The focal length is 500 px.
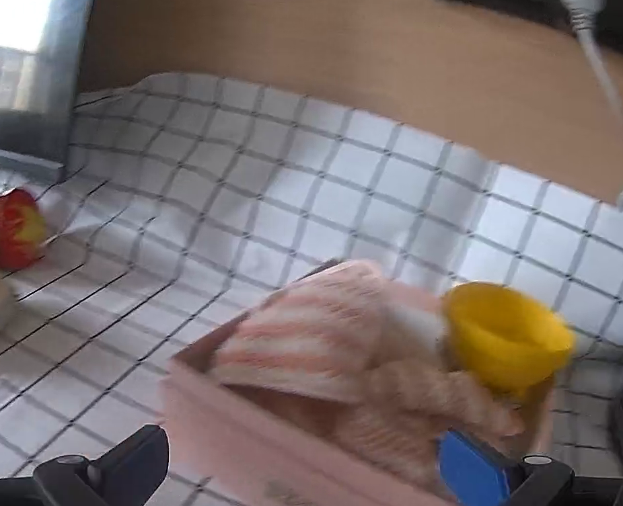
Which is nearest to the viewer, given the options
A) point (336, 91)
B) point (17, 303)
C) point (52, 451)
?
point (52, 451)

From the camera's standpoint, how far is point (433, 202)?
41.8 cm

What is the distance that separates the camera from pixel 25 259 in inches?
16.33

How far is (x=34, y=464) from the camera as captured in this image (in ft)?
0.756

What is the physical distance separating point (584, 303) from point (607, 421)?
10.8cm

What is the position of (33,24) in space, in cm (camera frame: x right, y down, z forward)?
(-25.8, -22.7, 38.9)

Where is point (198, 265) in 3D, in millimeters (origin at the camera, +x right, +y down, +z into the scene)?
(-103, 11, 454)

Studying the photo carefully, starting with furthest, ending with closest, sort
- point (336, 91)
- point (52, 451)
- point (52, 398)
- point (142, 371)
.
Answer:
point (336, 91)
point (142, 371)
point (52, 398)
point (52, 451)

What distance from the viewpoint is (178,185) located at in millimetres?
468

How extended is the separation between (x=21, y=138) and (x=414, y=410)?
0.418m

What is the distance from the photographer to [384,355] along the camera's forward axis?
0.268m

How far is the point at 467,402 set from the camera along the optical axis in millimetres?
247

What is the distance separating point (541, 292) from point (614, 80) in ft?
0.659

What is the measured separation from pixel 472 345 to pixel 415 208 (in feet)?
0.592

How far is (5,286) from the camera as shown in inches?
12.95

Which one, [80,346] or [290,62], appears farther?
[290,62]

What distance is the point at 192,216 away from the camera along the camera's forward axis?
0.461 m

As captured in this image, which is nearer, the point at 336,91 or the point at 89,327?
the point at 89,327

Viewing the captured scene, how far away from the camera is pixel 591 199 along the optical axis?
35.7 cm

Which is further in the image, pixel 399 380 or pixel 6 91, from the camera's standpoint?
pixel 6 91

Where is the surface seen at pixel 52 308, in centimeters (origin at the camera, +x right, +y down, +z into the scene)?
(-21.5, 4.1, 37.6)

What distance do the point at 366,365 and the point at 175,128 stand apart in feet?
1.146

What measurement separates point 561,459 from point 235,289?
1.030 ft
